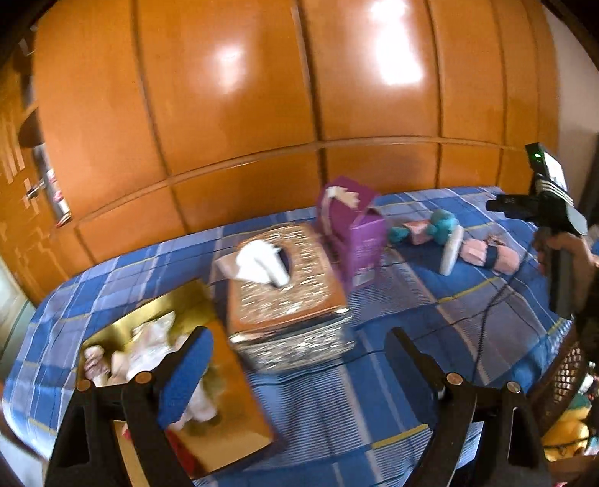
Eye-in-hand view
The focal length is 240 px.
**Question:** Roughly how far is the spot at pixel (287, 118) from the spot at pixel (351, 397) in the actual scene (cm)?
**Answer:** Roughly 54.3 cm.

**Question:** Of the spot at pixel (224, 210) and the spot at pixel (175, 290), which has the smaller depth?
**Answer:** The spot at pixel (175, 290).

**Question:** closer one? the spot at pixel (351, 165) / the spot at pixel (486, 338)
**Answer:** The spot at pixel (486, 338).

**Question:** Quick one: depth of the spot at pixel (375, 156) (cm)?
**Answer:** Roughly 58.9 cm.

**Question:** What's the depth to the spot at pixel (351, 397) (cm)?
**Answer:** Roughly 20.8 cm.

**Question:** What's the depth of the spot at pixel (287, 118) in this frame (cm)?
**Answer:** Roughly 49.3 cm.

